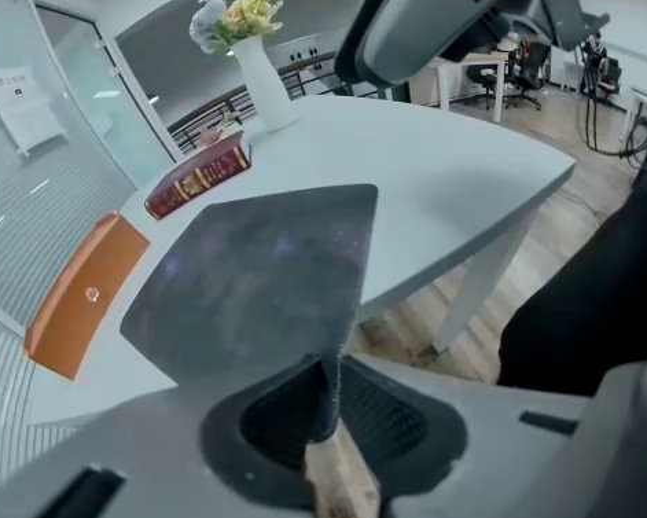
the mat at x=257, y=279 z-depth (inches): 6.1
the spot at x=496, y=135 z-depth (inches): 7.6
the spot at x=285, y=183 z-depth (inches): 9.9
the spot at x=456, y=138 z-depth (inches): 8.2
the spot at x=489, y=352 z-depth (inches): 23.7
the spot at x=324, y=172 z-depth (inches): 9.3
